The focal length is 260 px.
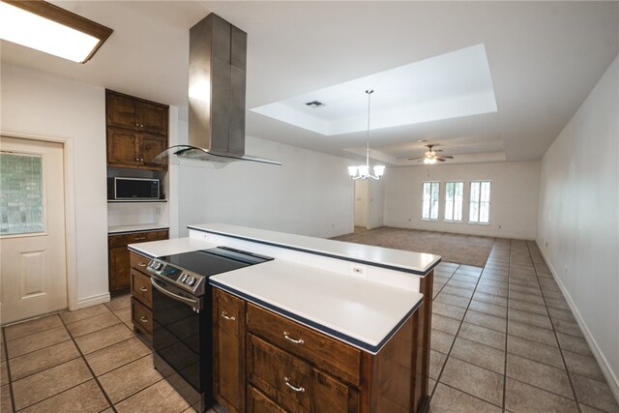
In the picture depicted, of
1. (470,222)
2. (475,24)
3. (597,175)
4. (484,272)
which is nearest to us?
(475,24)

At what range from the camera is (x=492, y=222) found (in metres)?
8.91

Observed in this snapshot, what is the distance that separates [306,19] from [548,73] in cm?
238

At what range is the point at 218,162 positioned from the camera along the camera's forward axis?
2.38 metres

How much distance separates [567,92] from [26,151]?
586cm

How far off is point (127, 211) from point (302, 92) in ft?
9.68

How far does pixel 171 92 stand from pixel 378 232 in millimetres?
7764

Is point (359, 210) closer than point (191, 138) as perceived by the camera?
No

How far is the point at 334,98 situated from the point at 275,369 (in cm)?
368

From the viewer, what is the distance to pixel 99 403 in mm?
1760

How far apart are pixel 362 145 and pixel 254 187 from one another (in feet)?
8.90

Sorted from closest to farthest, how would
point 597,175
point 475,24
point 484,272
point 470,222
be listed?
point 475,24 → point 597,175 → point 484,272 → point 470,222

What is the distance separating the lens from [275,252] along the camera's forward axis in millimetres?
2215

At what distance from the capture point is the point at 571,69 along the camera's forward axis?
7.83ft

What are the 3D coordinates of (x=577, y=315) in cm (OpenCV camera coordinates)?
(301, 122, 294)

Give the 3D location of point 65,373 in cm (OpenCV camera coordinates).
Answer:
(-189, 129, 203)

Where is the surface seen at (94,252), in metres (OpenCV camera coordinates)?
(-2.58, 0.56, 3.14)

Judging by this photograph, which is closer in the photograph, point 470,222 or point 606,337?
point 606,337

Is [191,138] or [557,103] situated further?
[557,103]

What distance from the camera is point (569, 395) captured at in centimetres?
189

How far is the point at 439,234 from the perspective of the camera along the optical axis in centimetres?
915

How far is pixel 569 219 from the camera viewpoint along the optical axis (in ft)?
12.3

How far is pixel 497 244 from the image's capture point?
298 inches
